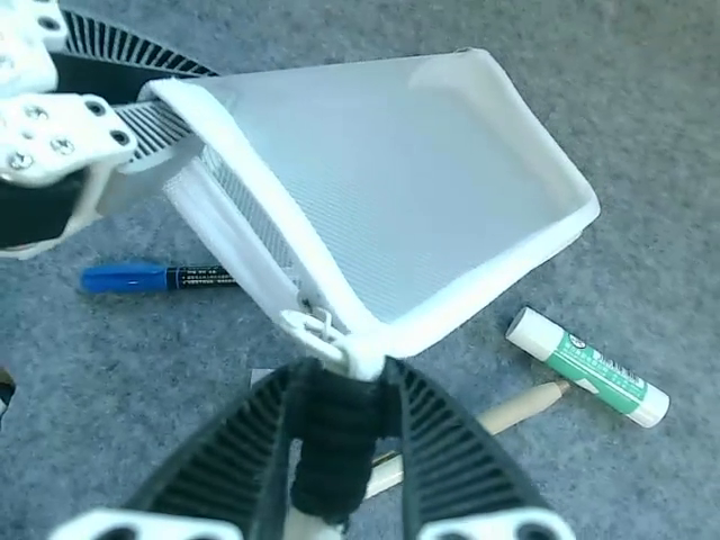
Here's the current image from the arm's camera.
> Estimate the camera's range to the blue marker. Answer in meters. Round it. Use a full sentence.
The camera's distance to the blue marker comes out to 0.24 m.
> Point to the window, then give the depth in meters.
This image doesn't seem to have a window in it.
